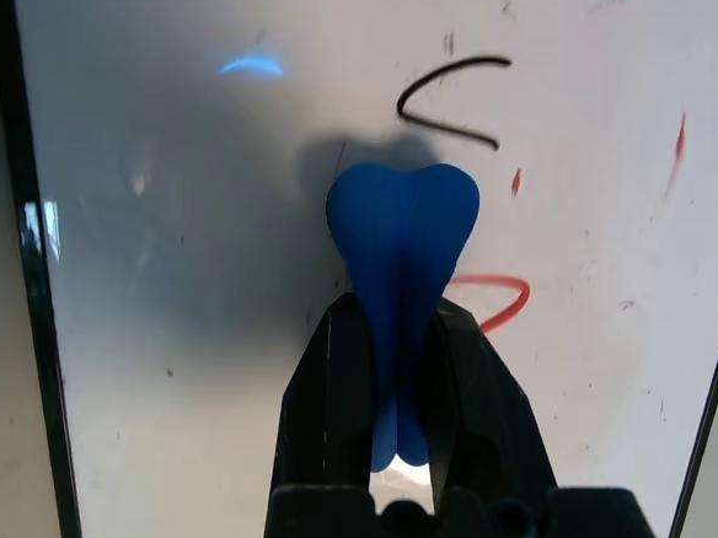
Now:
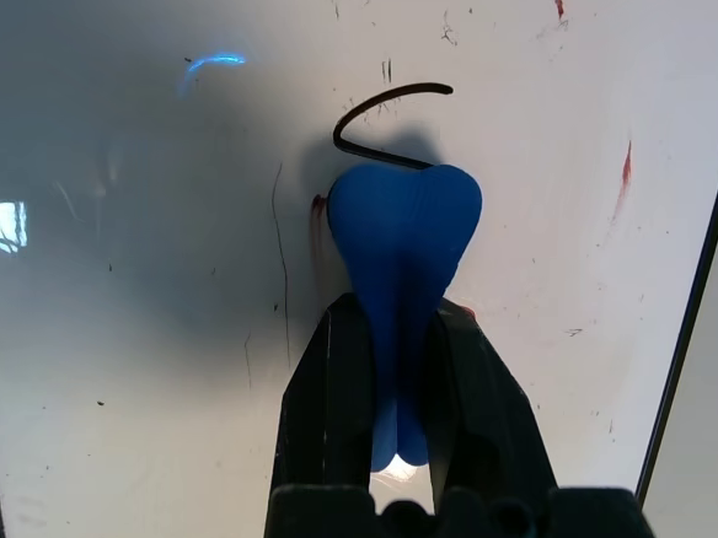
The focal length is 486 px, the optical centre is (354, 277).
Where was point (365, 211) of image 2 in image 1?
moved
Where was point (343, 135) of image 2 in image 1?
[405, 109]
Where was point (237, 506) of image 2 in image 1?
hidden
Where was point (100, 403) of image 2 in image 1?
[163, 376]
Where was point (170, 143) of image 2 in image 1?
[238, 115]
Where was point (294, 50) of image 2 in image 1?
[359, 23]
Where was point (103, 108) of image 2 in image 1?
[176, 80]
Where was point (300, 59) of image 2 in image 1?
[365, 32]
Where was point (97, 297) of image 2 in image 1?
[164, 269]
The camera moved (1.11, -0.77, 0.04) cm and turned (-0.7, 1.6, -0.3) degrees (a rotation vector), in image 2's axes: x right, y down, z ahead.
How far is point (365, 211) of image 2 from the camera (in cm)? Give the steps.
Same point in image 1: it moved, so can't triangulate
Estimated depth ~ 10.2 cm
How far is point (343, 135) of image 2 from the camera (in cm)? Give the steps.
Same point in image 1: (405, 109)
Lens distortion: small
Corrected for the turn = (405, 109) rotated by (0.7, -1.6, 0.3) degrees = (392, 103)
Shift in x = 392 - 343 = 49 px
Pixels from centre = 392 - 354 = 38 px
Depth = (focal length * move right - pixels from centre * move ahead) / shift = (486 * 1.11 - 38 * 0.04) / 49 = (539.46 - 1.52) / 49 = 537.94 / 49 = 11.0 cm
